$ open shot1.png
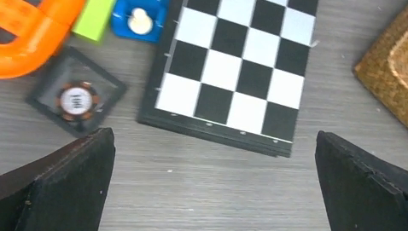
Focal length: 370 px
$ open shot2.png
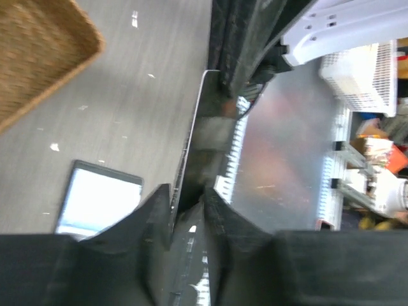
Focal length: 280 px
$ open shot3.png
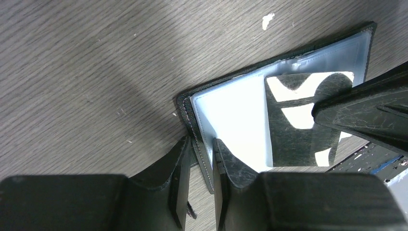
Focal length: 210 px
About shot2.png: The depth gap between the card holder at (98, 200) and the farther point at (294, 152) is 0.330 metres.
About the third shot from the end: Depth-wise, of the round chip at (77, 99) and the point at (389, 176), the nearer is the point at (389, 176).
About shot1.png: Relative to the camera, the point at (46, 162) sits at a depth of 0.108 metres.
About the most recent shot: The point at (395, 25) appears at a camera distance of 0.165 metres.
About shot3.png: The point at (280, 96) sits 0.148 metres from the camera.
